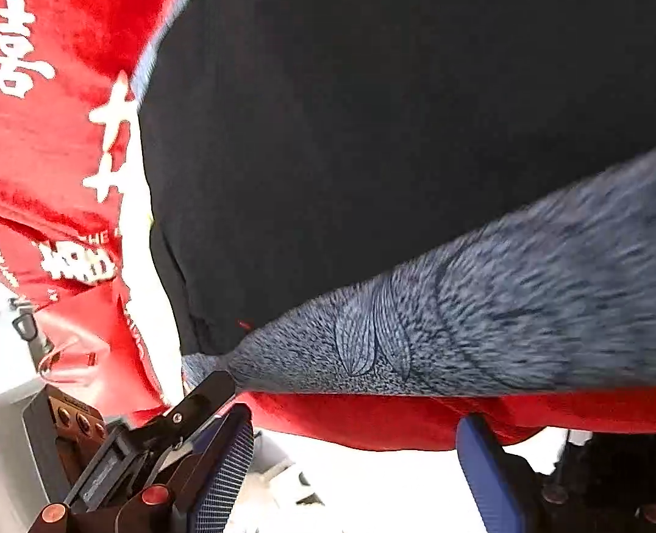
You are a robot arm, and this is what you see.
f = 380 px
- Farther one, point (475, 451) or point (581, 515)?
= point (475, 451)
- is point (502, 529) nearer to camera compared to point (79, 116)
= yes
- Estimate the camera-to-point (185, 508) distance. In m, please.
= 0.066
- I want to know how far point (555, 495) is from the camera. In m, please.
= 0.061
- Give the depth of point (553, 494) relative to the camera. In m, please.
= 0.062
